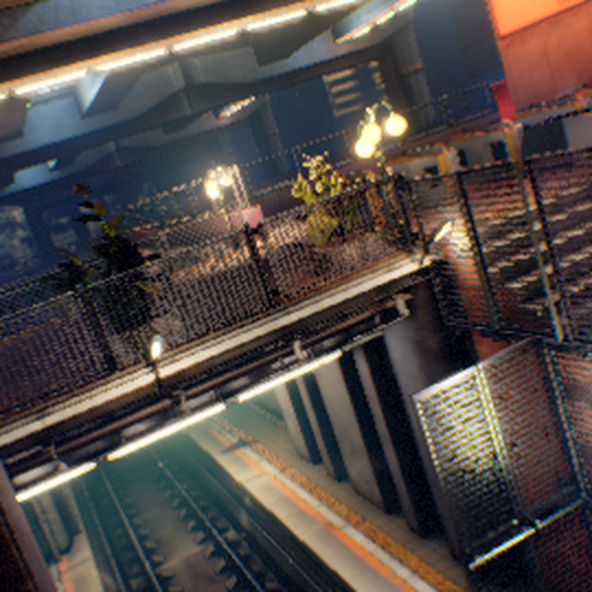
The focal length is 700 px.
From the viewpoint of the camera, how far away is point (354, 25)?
4223cm

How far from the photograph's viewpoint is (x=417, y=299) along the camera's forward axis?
1146cm

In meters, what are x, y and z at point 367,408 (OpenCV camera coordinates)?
(1.52, 2.52, 15.50)

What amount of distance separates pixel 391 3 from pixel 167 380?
33865 millimetres

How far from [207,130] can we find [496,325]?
6169cm

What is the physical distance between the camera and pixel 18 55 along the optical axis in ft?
61.3

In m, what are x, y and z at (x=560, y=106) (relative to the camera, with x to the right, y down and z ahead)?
(5.87, -4.21, 16.20)

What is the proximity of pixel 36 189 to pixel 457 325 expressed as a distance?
59.9m

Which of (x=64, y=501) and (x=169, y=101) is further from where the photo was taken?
(x=169, y=101)

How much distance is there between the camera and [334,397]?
1616 centimetres

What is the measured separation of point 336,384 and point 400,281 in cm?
504

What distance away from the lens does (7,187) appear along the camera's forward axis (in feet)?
202

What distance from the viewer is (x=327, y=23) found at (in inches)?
1427

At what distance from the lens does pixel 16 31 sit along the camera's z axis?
1731 centimetres

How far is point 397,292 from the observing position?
11719 millimetres

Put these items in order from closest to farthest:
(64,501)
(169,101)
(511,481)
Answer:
(511,481)
(64,501)
(169,101)

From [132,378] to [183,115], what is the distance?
35623 mm

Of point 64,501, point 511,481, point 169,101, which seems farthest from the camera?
point 169,101

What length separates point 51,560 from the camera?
61.6 ft

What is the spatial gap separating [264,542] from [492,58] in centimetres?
4741

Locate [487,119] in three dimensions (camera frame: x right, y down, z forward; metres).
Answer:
(7.80, -7.20, 29.59)

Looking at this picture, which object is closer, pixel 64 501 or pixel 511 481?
pixel 511 481
